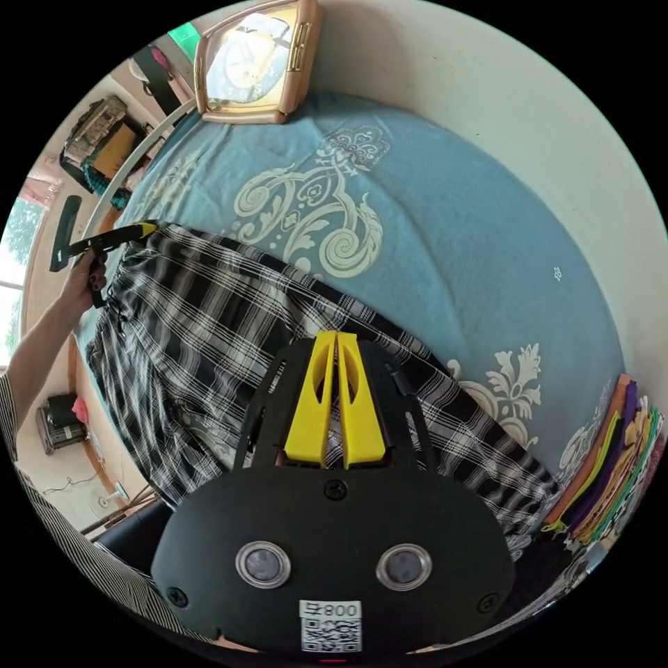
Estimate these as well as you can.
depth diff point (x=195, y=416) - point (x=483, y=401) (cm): 2.8
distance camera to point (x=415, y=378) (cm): 18.8
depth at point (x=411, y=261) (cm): 19.4
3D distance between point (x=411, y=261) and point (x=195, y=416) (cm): 33.7
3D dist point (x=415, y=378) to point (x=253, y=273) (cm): 21.3
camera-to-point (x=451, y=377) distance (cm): 18.9
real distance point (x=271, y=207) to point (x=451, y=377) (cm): 30.1
